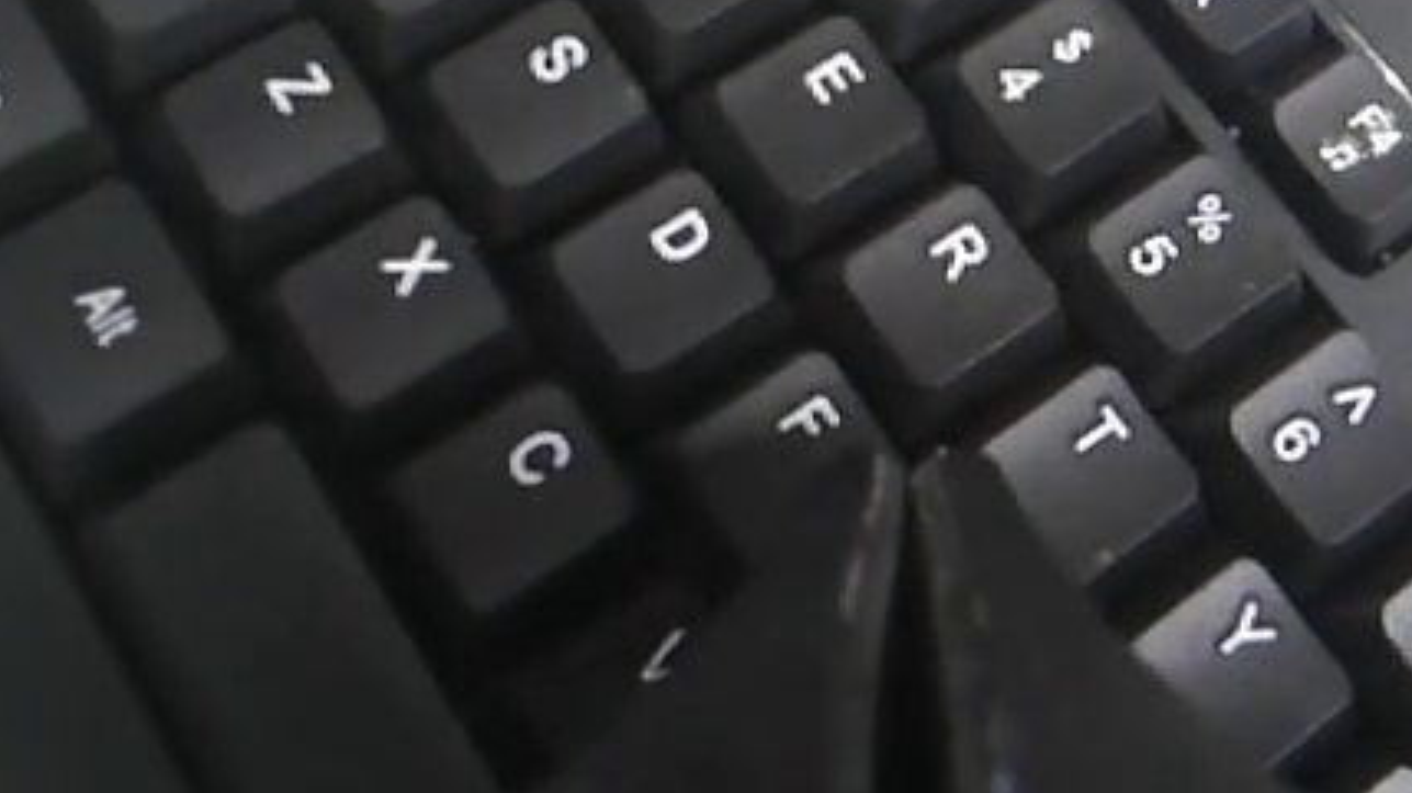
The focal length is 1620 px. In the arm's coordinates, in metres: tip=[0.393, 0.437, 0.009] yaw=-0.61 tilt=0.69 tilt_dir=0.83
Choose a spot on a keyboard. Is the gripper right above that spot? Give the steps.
Keyboard: pixel (524, 4)
Where the gripper would land: (899, 662)
Gap right in the picture ~ -0.033 m
Gap up in the picture ~ 0.055 m
Picture right, in the arm's axes = (cos(yaw), sin(yaw)) = (cos(-0.61), sin(-0.61)) = (0.820, -0.573)
Picture up, in the arm's axes = (-sin(yaw), cos(yaw)) = (0.573, 0.820)
Move = gap right * picture right + gap up * picture up = -0.033 * (0.820, -0.573) + 0.055 * (0.573, 0.820) = (0.004, 0.064) m
Goal = tip + move = (0.393, 0.437) + (0.004, 0.064) = (0.397, 0.501) m
Distance to move = sqrt(0.004**2 + 0.064**2) = 0.064 m
Lined up (within 0.02 m)? 0.064 >= 0.02, so no
